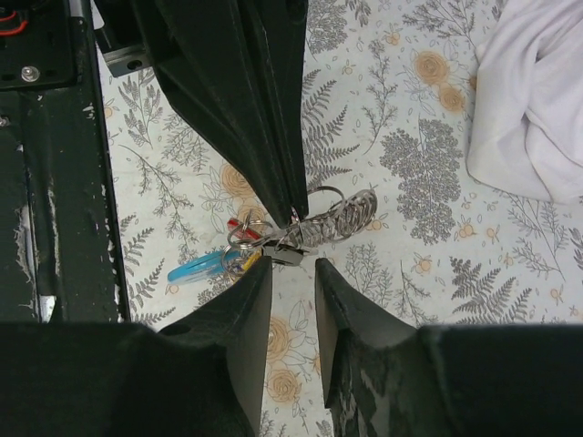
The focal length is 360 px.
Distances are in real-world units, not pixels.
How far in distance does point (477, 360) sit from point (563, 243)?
1.379 feet

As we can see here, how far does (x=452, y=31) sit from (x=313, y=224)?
0.36 m

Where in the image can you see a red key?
(235, 223)

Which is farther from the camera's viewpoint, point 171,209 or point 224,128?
point 171,209

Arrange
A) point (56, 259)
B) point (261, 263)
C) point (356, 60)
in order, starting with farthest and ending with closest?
1. point (356, 60)
2. point (56, 259)
3. point (261, 263)

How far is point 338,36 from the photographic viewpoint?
37.1cm

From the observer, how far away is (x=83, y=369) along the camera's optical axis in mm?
32

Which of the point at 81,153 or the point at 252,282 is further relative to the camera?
the point at 81,153

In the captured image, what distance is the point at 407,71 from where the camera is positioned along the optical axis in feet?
1.23

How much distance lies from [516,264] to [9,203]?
46.7 cm

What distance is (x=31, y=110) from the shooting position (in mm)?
313

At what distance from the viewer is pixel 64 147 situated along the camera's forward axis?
31.2 cm

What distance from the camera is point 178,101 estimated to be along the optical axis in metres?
0.15

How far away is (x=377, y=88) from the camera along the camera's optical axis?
1.200 feet

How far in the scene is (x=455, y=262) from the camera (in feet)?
1.12

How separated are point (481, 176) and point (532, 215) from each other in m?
0.07

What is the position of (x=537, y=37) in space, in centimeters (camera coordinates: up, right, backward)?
(17.8, 23.4, -34.0)

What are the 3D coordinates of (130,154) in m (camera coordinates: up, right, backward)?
(0.062, -0.148, -0.320)
